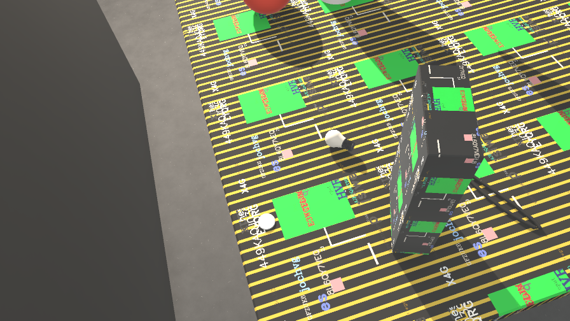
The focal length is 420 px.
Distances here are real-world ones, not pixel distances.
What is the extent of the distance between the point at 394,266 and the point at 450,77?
195 mm

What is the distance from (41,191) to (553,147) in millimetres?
654

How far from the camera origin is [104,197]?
0.829m

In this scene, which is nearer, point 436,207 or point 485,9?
point 436,207

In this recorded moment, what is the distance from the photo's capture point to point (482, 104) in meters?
0.515

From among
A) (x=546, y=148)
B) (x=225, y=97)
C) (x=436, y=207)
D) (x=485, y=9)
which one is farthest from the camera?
(x=485, y=9)

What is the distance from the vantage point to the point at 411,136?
340mm

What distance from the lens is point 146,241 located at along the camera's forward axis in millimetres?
1035

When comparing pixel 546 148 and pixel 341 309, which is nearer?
pixel 341 309

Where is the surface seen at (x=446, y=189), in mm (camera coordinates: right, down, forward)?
(119, 21, 310)

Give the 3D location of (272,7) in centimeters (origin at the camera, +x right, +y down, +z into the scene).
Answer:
(-1.8, -22.0, 60.6)

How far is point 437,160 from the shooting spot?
280 millimetres

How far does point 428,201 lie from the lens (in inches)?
12.91

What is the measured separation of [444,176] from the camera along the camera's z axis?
29.5cm

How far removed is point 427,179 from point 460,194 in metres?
0.033

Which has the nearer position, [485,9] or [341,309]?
[341,309]

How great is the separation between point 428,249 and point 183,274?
0.885 m

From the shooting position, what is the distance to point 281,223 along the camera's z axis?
448 mm

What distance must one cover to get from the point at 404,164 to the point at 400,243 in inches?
3.29

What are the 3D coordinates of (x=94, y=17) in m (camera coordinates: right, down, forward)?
(-0.535, -0.401, 1.182)

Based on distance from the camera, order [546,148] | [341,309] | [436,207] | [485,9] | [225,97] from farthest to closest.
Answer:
[485,9] > [225,97] > [546,148] > [341,309] > [436,207]

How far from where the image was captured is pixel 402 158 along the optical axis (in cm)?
38.0

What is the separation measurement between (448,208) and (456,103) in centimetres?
8.7
